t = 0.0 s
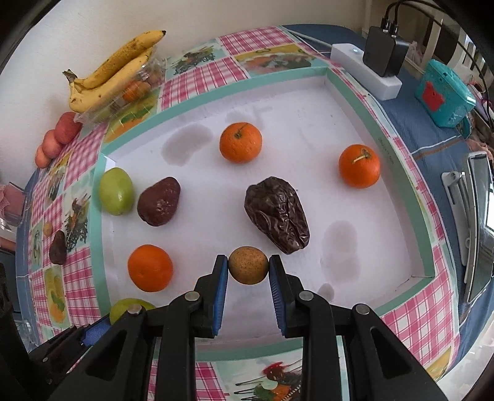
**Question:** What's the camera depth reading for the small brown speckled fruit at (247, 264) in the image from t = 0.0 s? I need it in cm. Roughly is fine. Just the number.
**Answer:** 11

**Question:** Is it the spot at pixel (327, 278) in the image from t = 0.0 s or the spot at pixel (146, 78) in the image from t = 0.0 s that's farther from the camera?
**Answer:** spot at pixel (146, 78) in the image from t = 0.0 s

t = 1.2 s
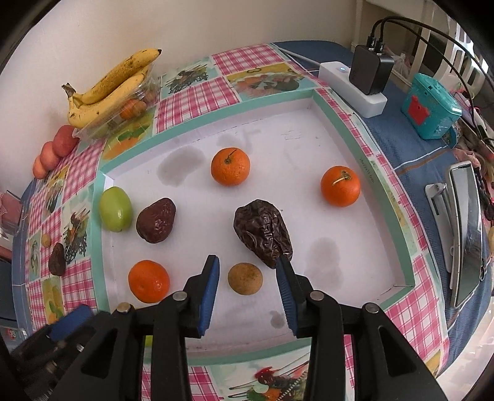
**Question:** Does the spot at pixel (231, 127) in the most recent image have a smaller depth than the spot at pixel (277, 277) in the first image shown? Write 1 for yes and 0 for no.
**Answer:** 0

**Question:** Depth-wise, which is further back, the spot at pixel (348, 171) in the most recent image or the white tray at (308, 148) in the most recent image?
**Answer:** white tray at (308, 148) in the most recent image

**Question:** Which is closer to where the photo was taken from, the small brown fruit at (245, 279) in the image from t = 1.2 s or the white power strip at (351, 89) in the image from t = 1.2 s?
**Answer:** small brown fruit

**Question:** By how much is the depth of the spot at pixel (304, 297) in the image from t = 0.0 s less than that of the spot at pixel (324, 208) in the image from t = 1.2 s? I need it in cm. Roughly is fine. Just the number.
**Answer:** 9

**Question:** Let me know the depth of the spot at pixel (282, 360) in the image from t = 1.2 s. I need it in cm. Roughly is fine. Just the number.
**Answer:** 13

